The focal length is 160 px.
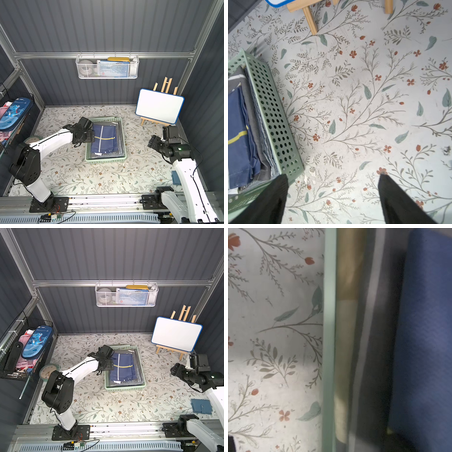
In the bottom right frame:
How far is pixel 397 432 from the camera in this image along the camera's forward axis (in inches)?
3.41

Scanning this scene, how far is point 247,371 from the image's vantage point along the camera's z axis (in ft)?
0.493

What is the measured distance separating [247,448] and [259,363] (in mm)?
83

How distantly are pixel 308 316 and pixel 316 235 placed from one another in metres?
0.078

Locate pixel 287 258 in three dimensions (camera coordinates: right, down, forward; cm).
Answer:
(-5.4, -7.8, 16.4)

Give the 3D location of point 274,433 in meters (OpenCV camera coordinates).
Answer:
(-0.068, 0.091, 0.154)

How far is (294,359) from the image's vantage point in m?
0.162

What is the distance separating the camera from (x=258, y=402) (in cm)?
15.2

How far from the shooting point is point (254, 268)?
0.156 meters

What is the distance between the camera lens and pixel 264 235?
0.159 meters

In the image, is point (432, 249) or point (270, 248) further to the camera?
point (270, 248)

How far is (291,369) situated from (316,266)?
0.336 ft

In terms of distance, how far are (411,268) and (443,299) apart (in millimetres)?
20

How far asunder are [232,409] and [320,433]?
0.094 metres

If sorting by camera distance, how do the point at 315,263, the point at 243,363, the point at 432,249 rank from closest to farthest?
the point at 432,249, the point at 243,363, the point at 315,263

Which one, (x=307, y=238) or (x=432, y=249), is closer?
(x=432, y=249)

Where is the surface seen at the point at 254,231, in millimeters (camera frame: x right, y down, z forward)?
(-87, -103, 157)

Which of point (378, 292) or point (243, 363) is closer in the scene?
point (378, 292)

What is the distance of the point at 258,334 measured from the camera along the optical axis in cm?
15.4

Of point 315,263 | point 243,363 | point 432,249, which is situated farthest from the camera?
point 315,263

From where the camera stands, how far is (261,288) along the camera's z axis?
0.514 ft

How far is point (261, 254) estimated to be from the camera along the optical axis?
0.158 metres

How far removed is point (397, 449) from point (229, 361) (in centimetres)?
15.6
